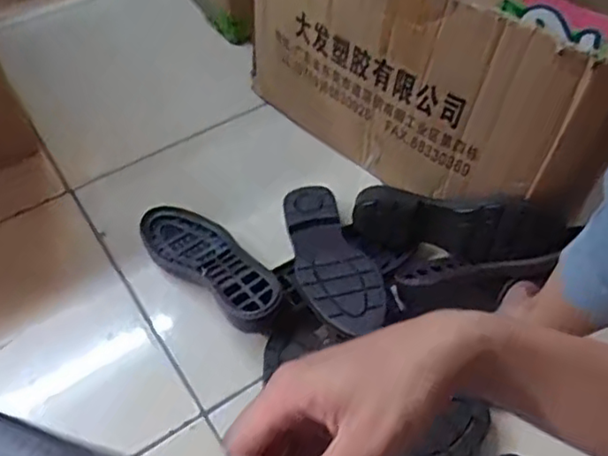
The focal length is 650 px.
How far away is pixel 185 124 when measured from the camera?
4.797 feet

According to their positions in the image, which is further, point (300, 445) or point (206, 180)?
point (206, 180)

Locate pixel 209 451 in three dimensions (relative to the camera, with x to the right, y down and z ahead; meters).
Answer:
(-0.111, 0.263, 0.766)

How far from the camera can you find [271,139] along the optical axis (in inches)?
43.32

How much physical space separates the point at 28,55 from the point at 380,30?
3.287 ft

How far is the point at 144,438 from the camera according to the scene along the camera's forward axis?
801 millimetres

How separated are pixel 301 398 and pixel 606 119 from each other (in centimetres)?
61.2

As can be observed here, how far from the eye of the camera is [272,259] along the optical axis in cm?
114.5

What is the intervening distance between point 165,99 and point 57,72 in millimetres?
270

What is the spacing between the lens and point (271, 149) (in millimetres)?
1104

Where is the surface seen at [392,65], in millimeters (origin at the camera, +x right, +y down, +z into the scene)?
(114, -208, 836)

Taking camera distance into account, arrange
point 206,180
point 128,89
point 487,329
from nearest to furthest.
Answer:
point 487,329 → point 206,180 → point 128,89

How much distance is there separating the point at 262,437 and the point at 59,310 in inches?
26.75

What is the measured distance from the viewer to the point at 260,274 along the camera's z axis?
828mm

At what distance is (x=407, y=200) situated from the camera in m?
0.863

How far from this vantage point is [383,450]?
0.889 feet

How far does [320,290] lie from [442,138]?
0.854 feet

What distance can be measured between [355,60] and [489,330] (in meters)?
0.635

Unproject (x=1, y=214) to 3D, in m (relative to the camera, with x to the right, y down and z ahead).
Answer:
(-0.445, -0.020, 0.958)

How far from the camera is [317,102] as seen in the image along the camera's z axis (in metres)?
0.993

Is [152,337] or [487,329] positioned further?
[152,337]

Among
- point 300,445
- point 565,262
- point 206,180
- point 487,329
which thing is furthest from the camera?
point 206,180

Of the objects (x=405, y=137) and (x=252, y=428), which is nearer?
(x=252, y=428)
